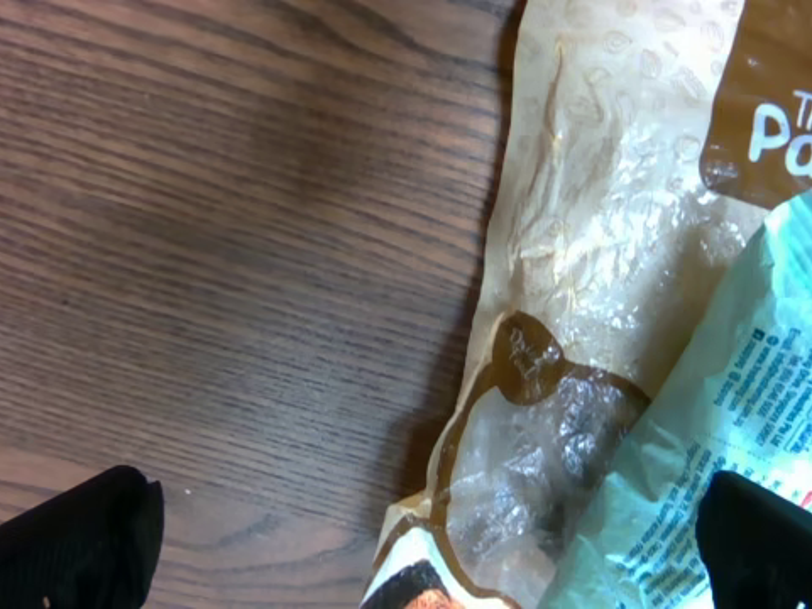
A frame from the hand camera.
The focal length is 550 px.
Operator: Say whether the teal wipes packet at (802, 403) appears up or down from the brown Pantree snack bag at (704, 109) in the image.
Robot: down
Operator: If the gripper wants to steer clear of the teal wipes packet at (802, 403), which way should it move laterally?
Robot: left
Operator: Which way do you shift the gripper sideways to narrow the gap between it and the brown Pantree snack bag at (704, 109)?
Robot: right
